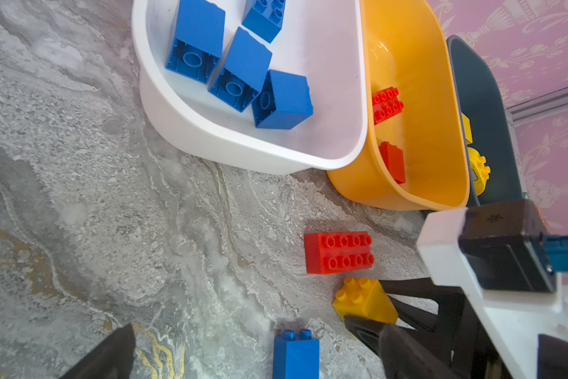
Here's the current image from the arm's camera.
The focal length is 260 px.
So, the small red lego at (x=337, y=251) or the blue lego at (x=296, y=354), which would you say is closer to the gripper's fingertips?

the blue lego

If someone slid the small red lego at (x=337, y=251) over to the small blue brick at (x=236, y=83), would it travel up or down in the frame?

up

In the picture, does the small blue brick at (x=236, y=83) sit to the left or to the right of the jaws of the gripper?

left

